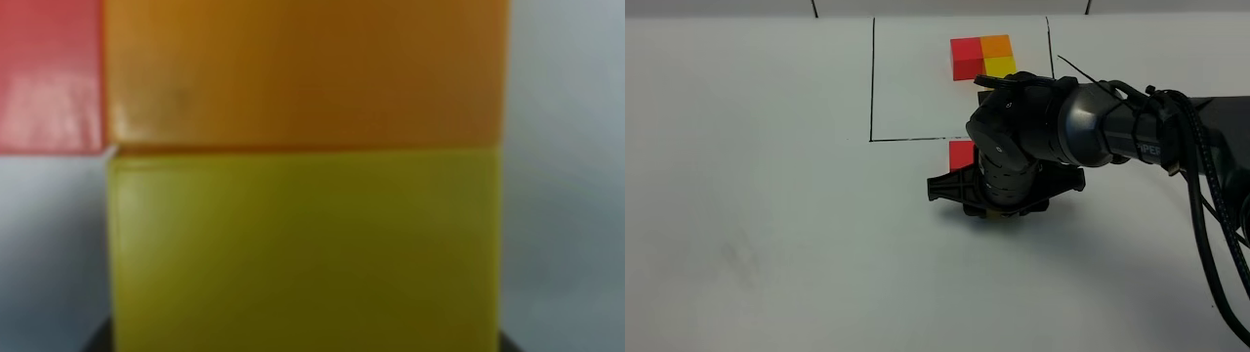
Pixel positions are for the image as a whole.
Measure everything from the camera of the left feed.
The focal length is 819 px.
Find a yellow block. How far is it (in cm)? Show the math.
Location: (300, 309)
Opposite edges: (114, 309), (496, 309)
Size in pixels = 496 - 114 = 382 px
Real size ≈ 4.1 cm
Distance = focal length * real size / size in pixels = 819 * 4.1 / 382 = 8.8 cm
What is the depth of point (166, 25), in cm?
8.6
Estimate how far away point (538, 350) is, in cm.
12.2
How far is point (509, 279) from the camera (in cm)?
12.0
